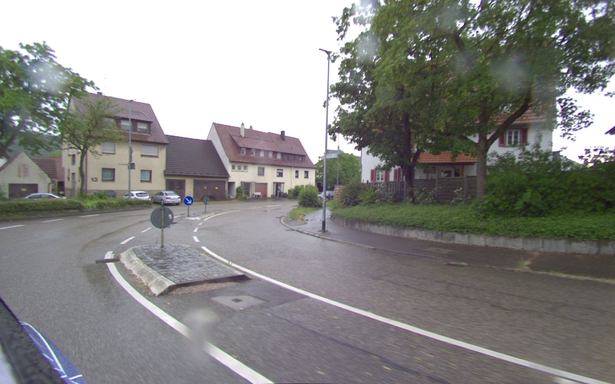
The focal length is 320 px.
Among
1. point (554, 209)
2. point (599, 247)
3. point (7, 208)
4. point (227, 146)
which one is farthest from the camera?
point (227, 146)

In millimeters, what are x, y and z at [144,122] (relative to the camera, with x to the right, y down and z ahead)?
(-18080, -7636, 36513)

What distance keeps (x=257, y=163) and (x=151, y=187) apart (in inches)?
614

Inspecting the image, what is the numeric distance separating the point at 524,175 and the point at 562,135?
158 inches

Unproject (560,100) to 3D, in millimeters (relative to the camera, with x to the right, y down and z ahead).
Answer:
(8065, -2735, 9992)

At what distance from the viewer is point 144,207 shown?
1023 inches

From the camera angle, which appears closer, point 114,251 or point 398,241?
point 114,251

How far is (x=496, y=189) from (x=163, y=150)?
3562 cm

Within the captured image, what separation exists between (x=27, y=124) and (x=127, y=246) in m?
15.3

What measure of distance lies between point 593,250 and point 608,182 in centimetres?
231

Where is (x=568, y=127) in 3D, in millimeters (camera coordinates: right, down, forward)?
(9931, -2292, 11947)

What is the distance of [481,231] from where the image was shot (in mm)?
10342

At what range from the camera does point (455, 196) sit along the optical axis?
1578 cm

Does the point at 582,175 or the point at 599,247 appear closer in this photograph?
the point at 599,247

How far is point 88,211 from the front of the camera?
68.4 ft

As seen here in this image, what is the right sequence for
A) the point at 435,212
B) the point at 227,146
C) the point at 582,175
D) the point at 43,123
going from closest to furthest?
1. the point at 582,175
2. the point at 435,212
3. the point at 43,123
4. the point at 227,146

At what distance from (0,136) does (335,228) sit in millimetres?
20319

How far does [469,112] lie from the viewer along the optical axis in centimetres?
1312

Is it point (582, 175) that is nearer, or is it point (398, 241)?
point (582, 175)

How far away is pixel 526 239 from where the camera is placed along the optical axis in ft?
30.8

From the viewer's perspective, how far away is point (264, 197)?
162ft

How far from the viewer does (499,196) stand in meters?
10.7

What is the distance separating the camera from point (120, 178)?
34.6m
